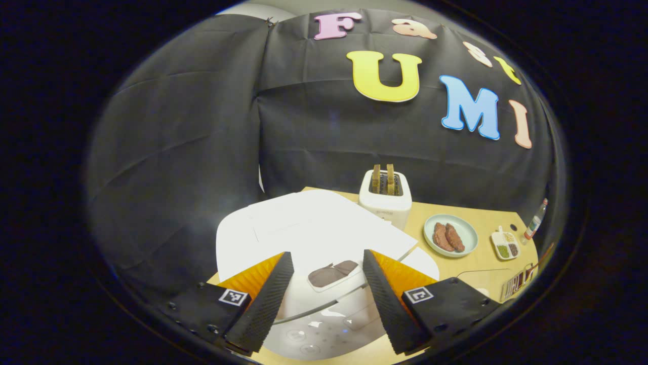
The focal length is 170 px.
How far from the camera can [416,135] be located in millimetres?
395

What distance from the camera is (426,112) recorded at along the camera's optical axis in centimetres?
35.5

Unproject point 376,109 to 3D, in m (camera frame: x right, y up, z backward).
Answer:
(0.150, 0.242, -0.405)

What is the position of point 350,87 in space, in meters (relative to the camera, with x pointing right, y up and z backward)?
(0.077, 0.322, -0.394)

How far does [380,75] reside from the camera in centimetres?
34.7

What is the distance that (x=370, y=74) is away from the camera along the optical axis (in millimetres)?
341

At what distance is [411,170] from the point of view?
45.1 centimetres

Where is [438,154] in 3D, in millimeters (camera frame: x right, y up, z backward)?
(344, 99, -393)

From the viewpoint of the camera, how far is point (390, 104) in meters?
0.38

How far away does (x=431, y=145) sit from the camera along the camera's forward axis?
15.40 inches

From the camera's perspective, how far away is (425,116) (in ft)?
1.19

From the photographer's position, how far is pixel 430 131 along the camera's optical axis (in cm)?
37.3
